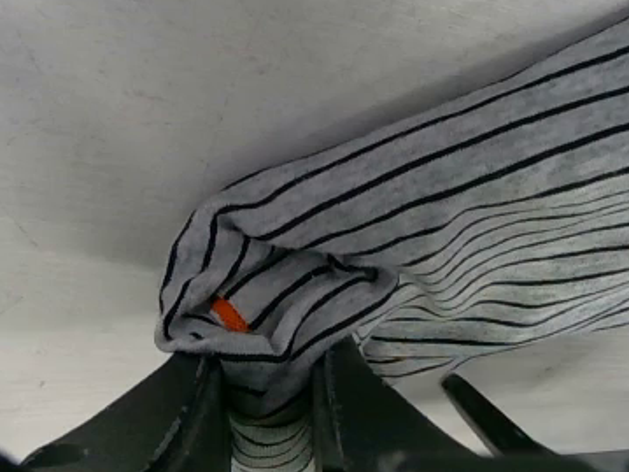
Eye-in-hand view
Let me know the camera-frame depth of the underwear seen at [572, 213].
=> 5.0 in.
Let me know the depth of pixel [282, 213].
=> 4.9 in.
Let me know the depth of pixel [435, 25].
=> 4.2 in.
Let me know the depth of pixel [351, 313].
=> 5.0 in.
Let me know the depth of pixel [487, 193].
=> 4.7 in.
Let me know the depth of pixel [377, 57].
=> 4.3 in.
